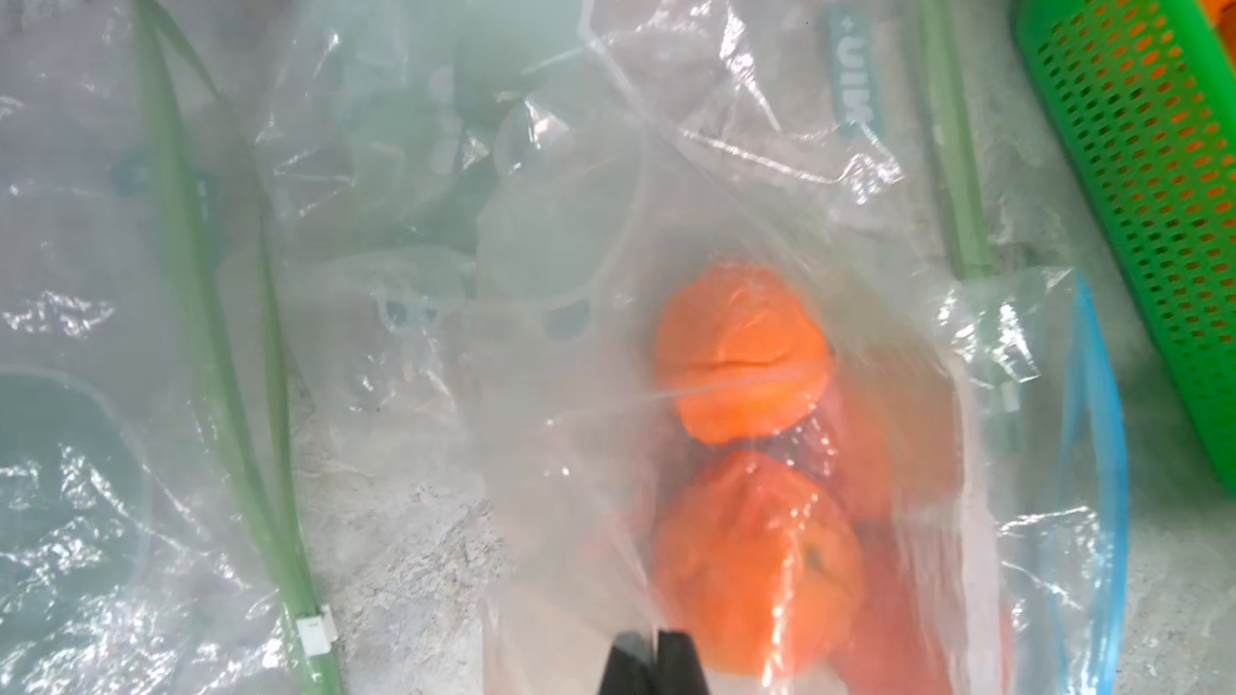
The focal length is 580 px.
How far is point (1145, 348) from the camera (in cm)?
32.2
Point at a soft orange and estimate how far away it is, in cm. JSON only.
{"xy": [741, 351], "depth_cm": 23.5}
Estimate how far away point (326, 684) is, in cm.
21.7
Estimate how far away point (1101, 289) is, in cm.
32.3
